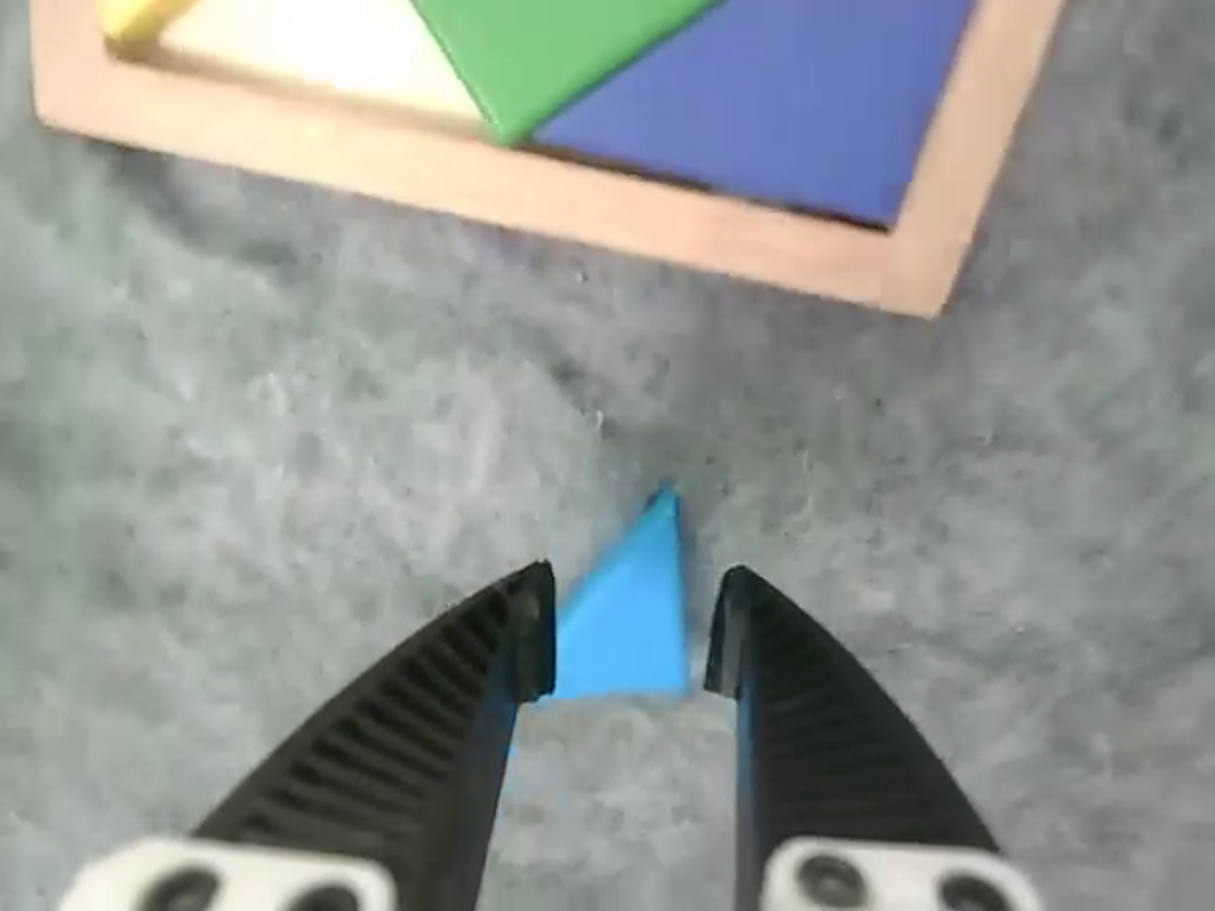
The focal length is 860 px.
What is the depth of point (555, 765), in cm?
16.8
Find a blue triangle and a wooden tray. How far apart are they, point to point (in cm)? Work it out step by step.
Blue triangle: at (621, 634), depth ≈ 14.7 cm
Wooden tray: at (251, 124), depth ≈ 11.7 cm
Difference across the image ≈ 9.1 cm
Depth difference = 14.7 - 11.7 = 3.0 cm
Straight-line distance = sqrt(difference across the image^2 + depth difference^2) = sqrt(9.1^2 + 3.0^2) = 9.6 cm
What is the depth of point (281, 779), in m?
0.085
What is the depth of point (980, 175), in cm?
11.6
